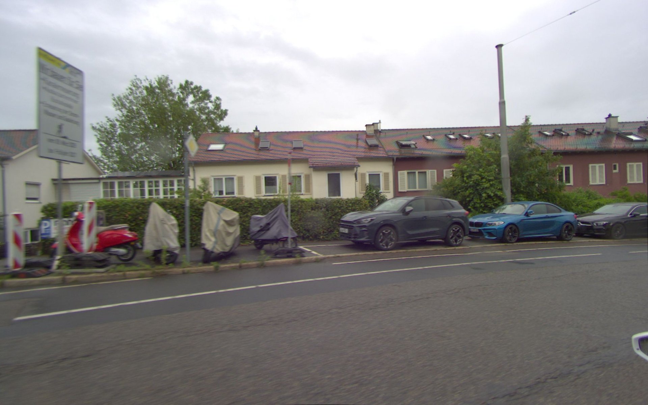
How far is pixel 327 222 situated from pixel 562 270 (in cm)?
734

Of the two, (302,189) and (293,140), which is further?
(293,140)

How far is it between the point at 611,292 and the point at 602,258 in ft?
13.2

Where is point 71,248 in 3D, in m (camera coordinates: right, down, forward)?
(-5.68, 0.94, 7.39)

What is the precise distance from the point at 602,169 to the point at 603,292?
2546cm

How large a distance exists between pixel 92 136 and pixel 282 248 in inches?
195

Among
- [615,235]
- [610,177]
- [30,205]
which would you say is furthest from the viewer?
[610,177]

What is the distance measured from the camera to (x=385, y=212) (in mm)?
9899

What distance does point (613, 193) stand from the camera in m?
20.6

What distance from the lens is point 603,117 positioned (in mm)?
27989

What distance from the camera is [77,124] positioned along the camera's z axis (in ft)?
23.9

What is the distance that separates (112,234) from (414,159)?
819 inches

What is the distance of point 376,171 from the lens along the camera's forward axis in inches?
959

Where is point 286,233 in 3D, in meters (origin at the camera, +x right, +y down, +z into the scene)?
(-1.11, 0.76, 9.14)

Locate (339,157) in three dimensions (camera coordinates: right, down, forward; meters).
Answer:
(0.88, -3.24, 23.40)

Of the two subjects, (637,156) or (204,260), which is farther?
(637,156)

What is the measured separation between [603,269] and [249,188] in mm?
19959

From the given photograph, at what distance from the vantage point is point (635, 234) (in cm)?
1407

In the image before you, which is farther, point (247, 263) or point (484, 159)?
point (484, 159)

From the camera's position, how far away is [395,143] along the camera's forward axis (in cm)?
2589

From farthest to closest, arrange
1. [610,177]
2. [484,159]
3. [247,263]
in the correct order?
[610,177] → [484,159] → [247,263]

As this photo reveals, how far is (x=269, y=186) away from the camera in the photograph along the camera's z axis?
931 inches

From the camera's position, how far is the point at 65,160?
698 cm
